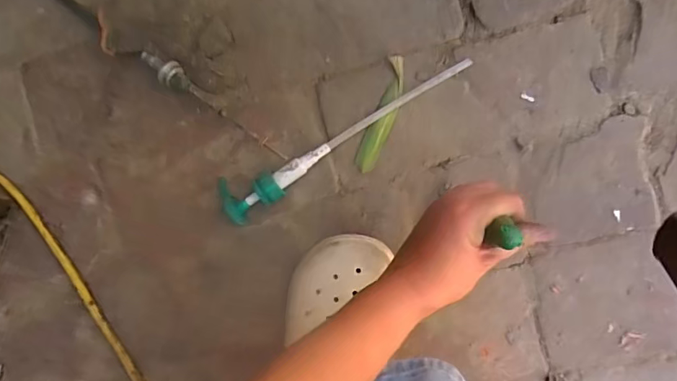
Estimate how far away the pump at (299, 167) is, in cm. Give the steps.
Edges: (233, 223), (469, 59)
True size ≈ 28.8 cm
Size in the image = √((469 - 233)² + (223 - 59)²) = 287 px
Focal length ≈ 470 px
Distance from the camera = focal length · true size / size in the image = 470 · 28.8 / 287 = 47.2 cm
